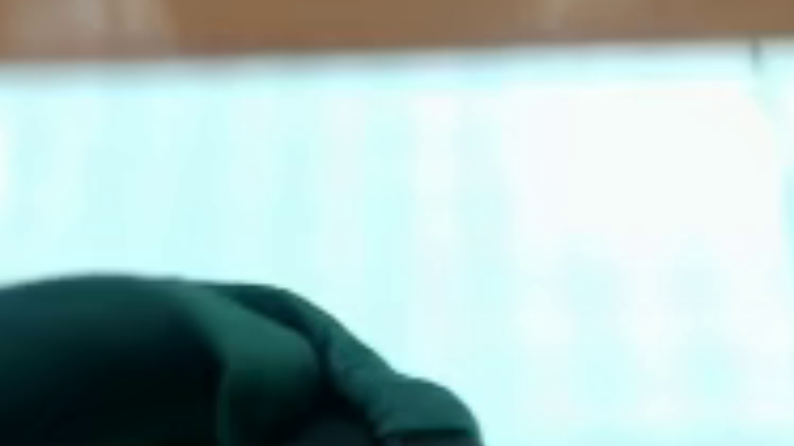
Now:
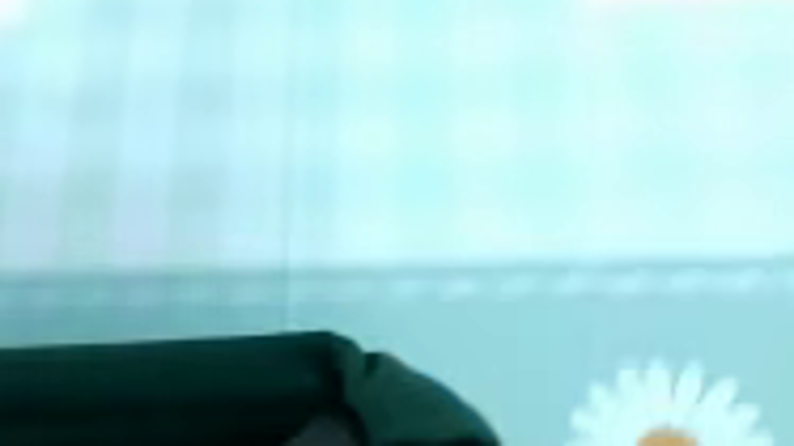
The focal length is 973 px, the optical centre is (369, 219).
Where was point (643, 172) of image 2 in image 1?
[587, 395]
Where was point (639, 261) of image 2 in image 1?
out of view
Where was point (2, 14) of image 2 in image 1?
[13, 235]
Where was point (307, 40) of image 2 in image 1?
[289, 267]
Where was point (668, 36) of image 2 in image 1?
[607, 276]
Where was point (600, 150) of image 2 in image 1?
[549, 375]
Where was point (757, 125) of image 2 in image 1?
[686, 357]
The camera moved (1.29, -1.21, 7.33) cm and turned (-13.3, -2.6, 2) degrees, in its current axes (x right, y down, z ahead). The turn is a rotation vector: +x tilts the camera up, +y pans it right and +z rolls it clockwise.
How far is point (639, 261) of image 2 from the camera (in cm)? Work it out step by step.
Match in image 1: out of view, so can't triangulate
Depth by eye ≈ 60.7 cm
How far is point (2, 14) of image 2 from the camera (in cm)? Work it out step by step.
Match in image 1: (13, 235)
Lens distortion: small
With the camera's turn undone = (13, 235) rotated by (13.3, 2.6, -2) degrees = (52, 19)
Disparity in x = 52 − 2 = 50 px
Pixels from centre = 52 − 369 = -317 px
Depth = (focal length × move right − pixels from centre × move ahead) / disparity = (973 × 1.29 − (-317) × 7.33) / 50 = (1255.17 − (-2323.61)) / 50 = 3578.78 / 50 = 71.6 cm
